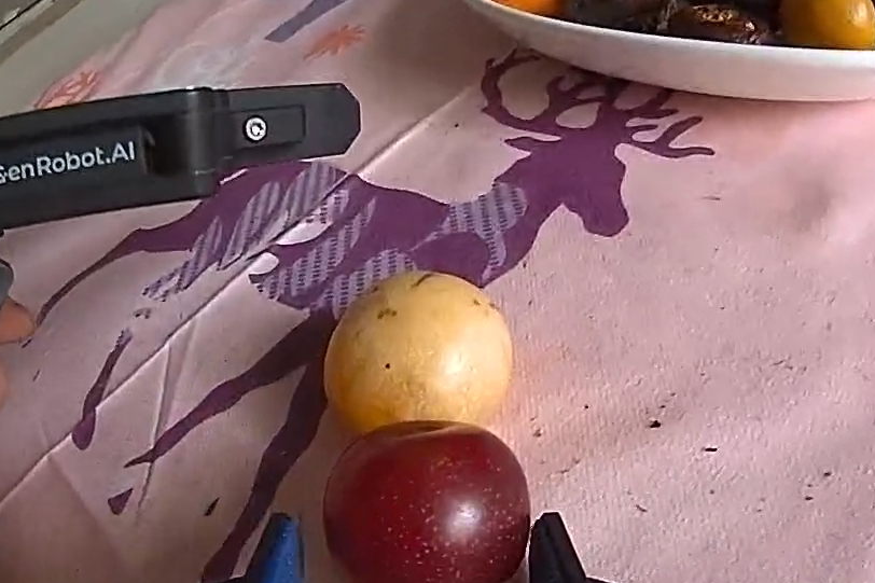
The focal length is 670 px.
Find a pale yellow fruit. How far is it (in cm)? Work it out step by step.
Pixel: (422, 346)
Endpoints: (327, 356), (511, 344)
Size in pixels = √((511 − 327)² + (356 − 344)²) = 184 px
True size ≈ 4.0 cm
Depth = focal length × true size ÷ size in pixels = 670 × 4.0 ÷ 184 = 14.6 cm
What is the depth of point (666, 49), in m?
0.171
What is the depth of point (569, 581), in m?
0.096
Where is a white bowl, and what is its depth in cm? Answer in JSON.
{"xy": [716, 64], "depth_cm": 16.7}
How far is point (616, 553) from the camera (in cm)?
12.5
